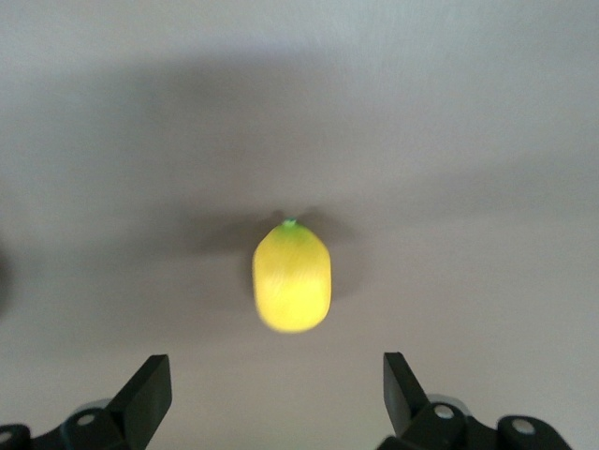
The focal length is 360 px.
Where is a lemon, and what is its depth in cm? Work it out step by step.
Position in the image: (291, 276)
Opposite edges: (292, 218), (292, 332)
Size in the image = 332 - 218 = 114 px
True size: about 9.0 cm
Depth = focal length * true size / size in the image = 360 * 9.0 / 114 = 28.4 cm
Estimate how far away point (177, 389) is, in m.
0.389
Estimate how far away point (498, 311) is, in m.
0.344
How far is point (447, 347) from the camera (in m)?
0.364
